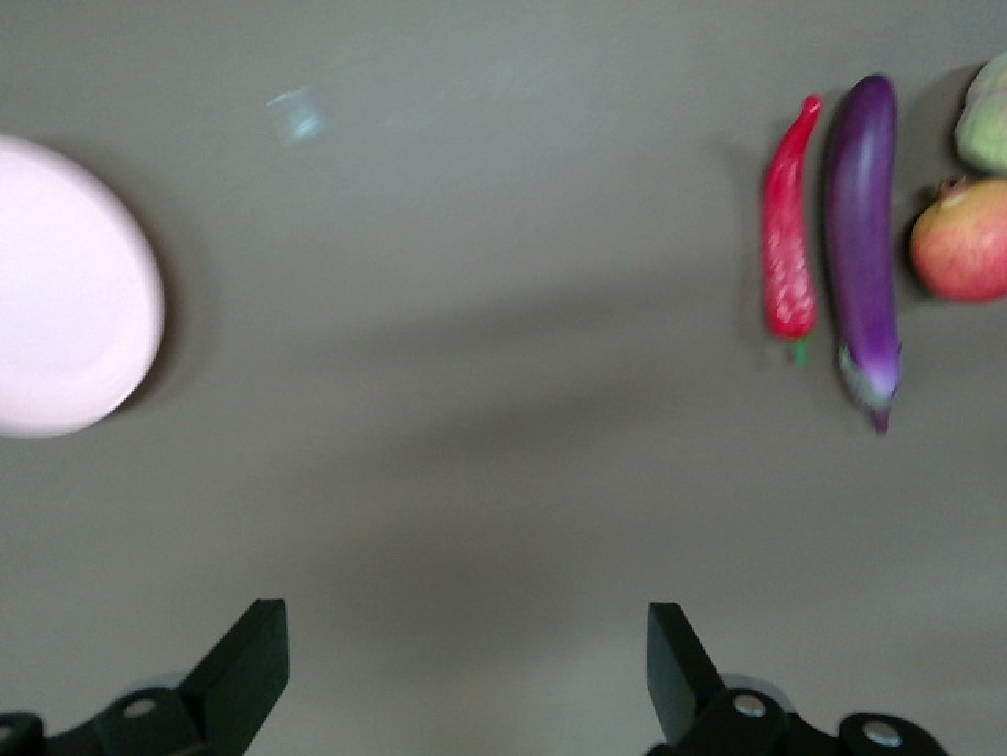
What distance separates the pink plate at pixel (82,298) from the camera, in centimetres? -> 43.4 cm from the camera.
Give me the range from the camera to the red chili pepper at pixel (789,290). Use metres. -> 0.429 m or so.
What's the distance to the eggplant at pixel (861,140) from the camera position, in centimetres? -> Roughly 39.0 cm from the viewpoint.
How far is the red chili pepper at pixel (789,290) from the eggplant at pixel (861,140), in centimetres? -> ~10.3 cm
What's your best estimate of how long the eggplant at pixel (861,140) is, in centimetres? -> My estimate is 22.6 cm.
